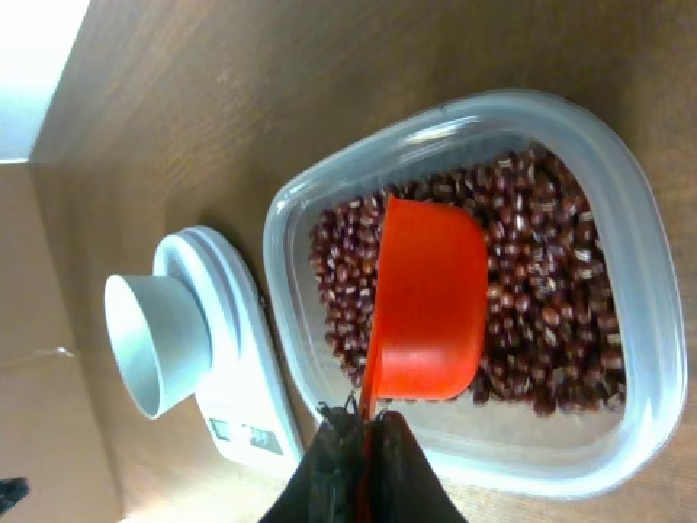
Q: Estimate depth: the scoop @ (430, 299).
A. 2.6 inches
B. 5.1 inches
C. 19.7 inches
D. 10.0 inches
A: B.
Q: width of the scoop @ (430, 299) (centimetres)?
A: 3.1 centimetres
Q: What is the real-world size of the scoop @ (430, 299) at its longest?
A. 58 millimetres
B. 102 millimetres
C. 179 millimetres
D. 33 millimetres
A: A.
